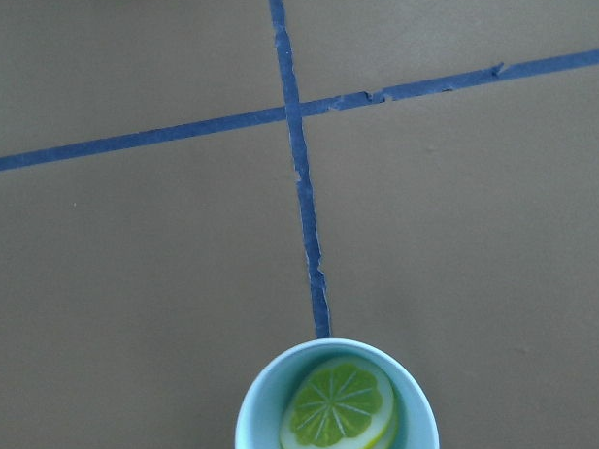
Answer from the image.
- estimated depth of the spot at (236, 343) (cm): 27
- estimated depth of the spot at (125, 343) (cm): 27
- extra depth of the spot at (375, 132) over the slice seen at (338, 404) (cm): 6
